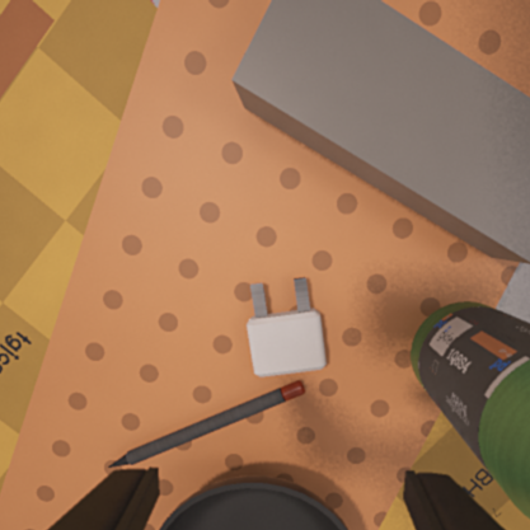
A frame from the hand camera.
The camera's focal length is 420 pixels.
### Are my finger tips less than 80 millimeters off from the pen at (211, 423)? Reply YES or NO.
NO.

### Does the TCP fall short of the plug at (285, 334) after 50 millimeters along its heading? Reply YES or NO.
YES.

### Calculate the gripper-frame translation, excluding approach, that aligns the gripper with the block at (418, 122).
Right 53 millimeters, then up 94 millimeters.

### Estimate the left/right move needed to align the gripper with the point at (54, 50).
Left 110 millimeters.

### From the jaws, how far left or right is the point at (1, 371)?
Left 156 millimeters.

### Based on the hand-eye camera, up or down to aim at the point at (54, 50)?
Up.

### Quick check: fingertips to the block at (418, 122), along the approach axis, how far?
93 millimeters.

